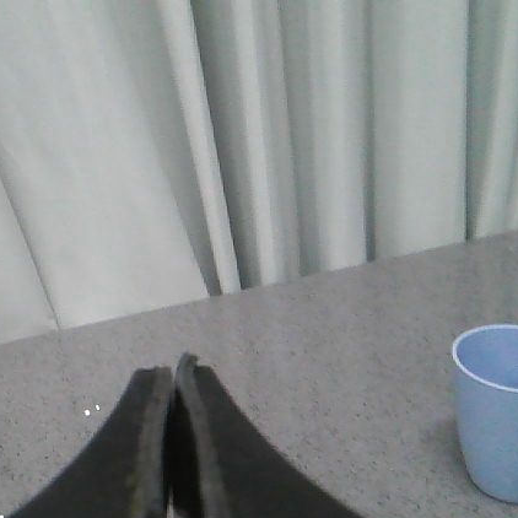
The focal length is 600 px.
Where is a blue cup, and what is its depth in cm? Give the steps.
Location: (510, 417)
Edges: (507, 324), (507, 501)
Apparent size = 501 - 324 = 177 px
Actual size ≈ 12.2 cm
Depth = focal length * actual size / apparent size = 600 * 12.2 / 177 = 41.4 cm
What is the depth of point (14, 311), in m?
0.73
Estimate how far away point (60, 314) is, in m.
0.76
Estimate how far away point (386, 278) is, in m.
0.74
